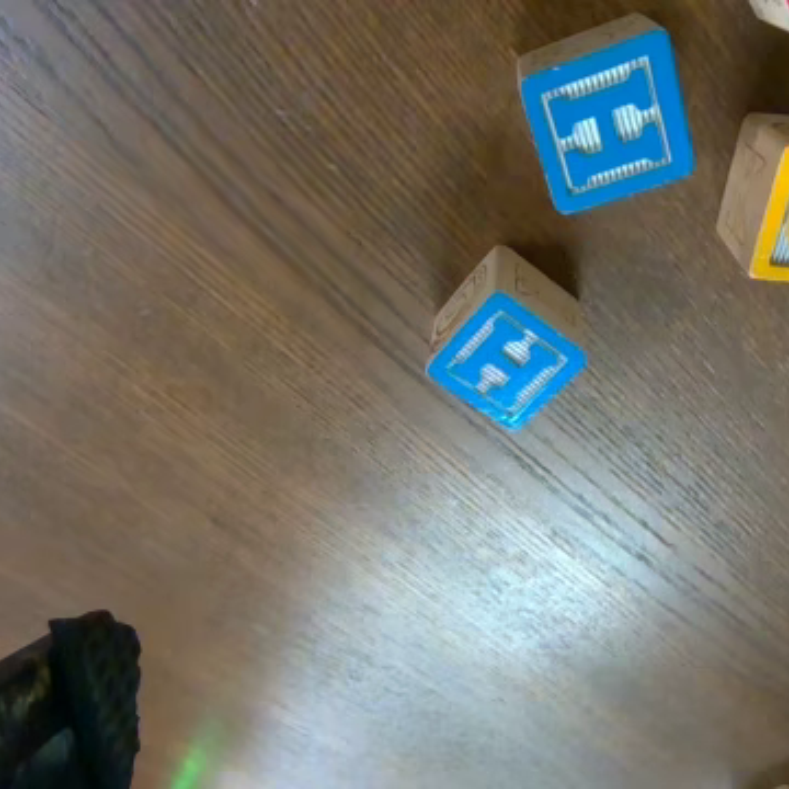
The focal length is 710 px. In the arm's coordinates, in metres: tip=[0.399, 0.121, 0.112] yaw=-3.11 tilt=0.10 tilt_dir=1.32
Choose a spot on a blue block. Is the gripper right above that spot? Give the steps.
Blue block: at (509, 360)
Spot straight below the gripper: (496, 338)
Gap right in the image ≈ 0.003 m
Gap up in the image ≈ -0.006 m
Image right, in the arm's axes = (cos(yaw), sin(yaw)) = (cos(-3.11), sin(-3.11)) = (-1.000, -0.032)
Image up, in the arm's axes = (-sin(yaw), cos(yaw)) = (0.032, -1.000)
Move = gap right × image right + gap up × image up = 0.003 × (-1.000, -0.032) + (-0.006) × (0.032, -1.000) = (-0.003, 0.006) m
Goal = tip + move = (0.399, 0.121) + (-0.003, 0.006) = (0.396, 0.127) m
Length of the move = √((-0.003)² + 0.006²) = 0.007 m
Lined up (within 0.02 m)? 0.007 < 0.02, so yes
